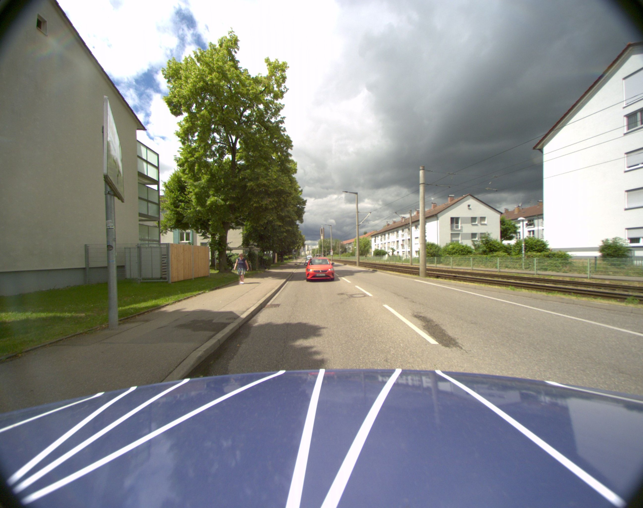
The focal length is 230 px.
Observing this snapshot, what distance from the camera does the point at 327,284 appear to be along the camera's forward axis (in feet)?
41.1

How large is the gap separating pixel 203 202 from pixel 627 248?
2843 centimetres

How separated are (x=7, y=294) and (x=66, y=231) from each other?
3.04m

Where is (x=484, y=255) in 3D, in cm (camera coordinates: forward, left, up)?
(2619, -1877, 17)

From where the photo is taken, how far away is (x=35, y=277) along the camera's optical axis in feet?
28.5

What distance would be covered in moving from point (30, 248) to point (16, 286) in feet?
4.61

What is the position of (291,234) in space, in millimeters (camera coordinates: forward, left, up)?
(39595, 5562, 3863)

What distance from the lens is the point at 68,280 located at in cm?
990

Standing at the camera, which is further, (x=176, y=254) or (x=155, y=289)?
(x=176, y=254)

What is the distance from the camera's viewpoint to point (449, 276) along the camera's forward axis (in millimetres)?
15518

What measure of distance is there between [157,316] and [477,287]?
11.8 m

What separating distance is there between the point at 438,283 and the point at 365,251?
2644 inches

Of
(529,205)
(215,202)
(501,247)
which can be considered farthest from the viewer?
(529,205)

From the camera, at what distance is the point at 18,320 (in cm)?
537

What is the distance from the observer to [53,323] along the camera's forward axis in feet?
17.0

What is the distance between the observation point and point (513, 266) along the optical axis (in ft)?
61.5

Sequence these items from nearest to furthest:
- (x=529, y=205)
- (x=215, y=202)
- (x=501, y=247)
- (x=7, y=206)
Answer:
(x=7, y=206) < (x=215, y=202) < (x=501, y=247) < (x=529, y=205)

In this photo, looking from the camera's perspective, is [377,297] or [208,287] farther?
[208,287]

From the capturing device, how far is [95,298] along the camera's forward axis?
772 cm

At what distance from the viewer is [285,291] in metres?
10.9

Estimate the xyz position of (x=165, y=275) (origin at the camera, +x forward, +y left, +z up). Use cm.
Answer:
(1060, 738, -89)

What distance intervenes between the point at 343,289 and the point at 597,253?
22.1 m

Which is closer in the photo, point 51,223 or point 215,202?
point 51,223
